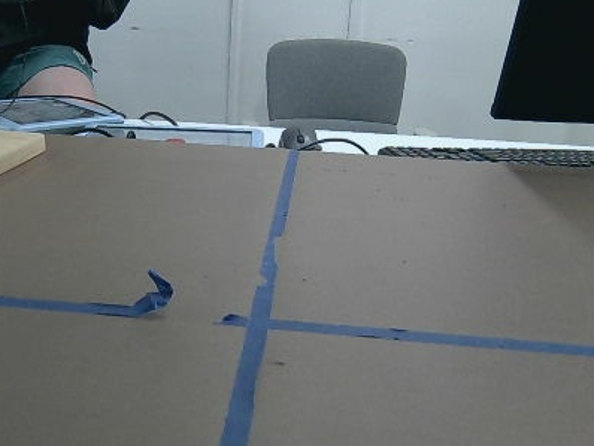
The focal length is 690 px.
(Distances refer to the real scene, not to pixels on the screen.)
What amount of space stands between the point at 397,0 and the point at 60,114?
161.9 cm

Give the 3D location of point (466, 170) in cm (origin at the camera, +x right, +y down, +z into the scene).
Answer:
(16.0, -4.9, 67.1)

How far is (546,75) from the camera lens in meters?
0.752

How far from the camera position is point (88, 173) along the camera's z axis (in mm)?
570

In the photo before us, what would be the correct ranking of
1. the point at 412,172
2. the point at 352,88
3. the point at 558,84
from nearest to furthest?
the point at 412,172, the point at 558,84, the point at 352,88

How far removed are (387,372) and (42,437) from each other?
0.144 m

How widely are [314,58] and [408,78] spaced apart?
21.55 inches

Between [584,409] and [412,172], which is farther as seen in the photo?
[412,172]

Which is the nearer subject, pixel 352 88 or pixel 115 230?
pixel 115 230

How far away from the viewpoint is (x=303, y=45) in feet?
7.109

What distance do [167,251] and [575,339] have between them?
22.9 centimetres

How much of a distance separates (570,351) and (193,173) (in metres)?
0.359

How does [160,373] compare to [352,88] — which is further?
[352,88]

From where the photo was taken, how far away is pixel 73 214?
0.471 metres

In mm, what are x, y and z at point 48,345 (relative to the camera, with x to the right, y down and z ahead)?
(-110, 54, 297)

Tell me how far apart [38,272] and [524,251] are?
30.6 cm

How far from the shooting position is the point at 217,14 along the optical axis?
250.7cm

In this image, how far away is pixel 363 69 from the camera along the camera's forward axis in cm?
219.4

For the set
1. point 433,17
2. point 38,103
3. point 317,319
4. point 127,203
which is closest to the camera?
point 317,319

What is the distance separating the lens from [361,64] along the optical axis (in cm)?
218.9

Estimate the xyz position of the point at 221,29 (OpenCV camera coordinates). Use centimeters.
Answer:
(-27.6, -70.7, 252.3)

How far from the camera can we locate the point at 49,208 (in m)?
0.478

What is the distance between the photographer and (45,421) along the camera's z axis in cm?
24.5
